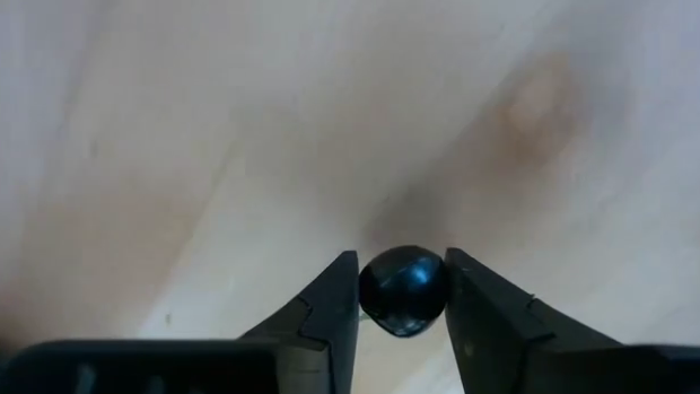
Measured in 3D, the distance from the spot at pixel (357, 37) to the small dark berry located at (404, 291) is 6.9cm.
The distance between the lens and the small dark berry located at (404, 291) is 9.2cm.
Of the spot at pixel (427, 334) and the spot at pixel (357, 37), the more remote from the camera is the spot at pixel (427, 334).
Measured in 3D, the distance from the spot at pixel (36, 297) to the spot at pixel (680, 63) is 22.9cm.
The camera's distance to the spot at pixel (680, 63) comes out to 9.7cm.
The spot at pixel (131, 331) appears at a camera distance of 14.7cm.
